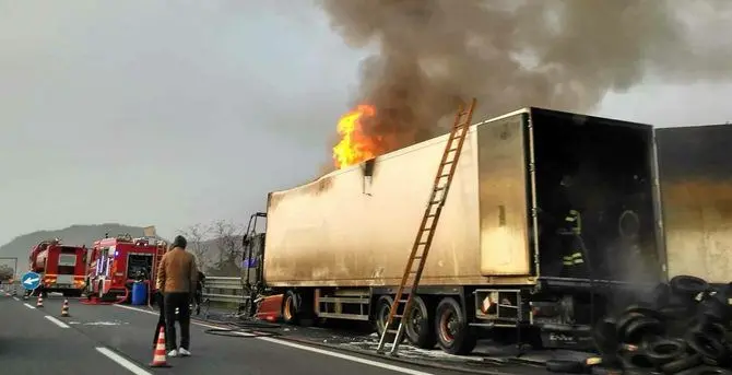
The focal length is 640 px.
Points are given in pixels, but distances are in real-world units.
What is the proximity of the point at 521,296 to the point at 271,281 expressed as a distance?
8421mm

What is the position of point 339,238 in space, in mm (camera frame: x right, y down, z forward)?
(-515, 988, 12336)

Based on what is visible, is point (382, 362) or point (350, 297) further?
point (350, 297)

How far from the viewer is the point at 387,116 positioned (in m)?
18.1

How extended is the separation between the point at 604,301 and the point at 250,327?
25.7 feet

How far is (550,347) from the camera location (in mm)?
8000

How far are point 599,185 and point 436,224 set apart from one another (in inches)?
92.2

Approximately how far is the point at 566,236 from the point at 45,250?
29037 millimetres

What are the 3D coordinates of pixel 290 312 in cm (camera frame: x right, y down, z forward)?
(-177, 290, 1492)

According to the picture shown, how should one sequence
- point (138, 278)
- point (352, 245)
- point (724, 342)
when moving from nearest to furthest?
point (724, 342)
point (352, 245)
point (138, 278)

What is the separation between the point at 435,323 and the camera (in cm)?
985

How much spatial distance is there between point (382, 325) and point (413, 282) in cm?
168

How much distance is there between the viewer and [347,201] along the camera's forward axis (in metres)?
12.1

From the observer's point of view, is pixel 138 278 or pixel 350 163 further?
pixel 138 278

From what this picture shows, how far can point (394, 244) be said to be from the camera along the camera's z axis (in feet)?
35.0

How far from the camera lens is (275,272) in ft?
49.9

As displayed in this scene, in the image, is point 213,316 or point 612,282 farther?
point 213,316

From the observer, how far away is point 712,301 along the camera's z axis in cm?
817

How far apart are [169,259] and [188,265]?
0.26 metres

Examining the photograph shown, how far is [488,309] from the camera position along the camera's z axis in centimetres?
875

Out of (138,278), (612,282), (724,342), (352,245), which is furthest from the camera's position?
(138,278)

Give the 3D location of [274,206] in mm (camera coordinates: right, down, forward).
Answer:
(-2217, 451, 15586)

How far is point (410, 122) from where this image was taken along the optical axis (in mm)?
18141
